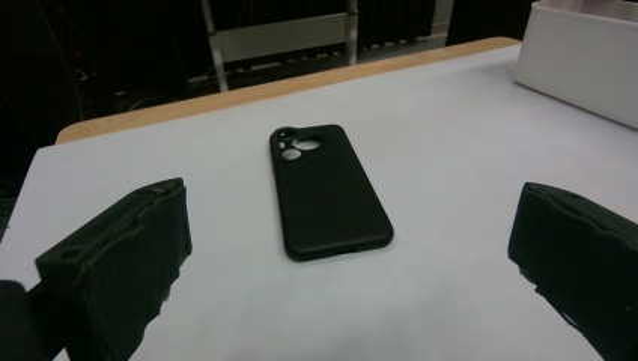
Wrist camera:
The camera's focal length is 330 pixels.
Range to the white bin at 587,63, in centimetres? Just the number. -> 35.1
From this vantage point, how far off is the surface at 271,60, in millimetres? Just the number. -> 2177
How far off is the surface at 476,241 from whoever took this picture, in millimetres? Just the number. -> 231
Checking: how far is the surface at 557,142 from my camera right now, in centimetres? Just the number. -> 32.6
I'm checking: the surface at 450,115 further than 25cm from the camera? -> yes
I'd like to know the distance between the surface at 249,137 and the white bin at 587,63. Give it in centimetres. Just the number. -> 37.4
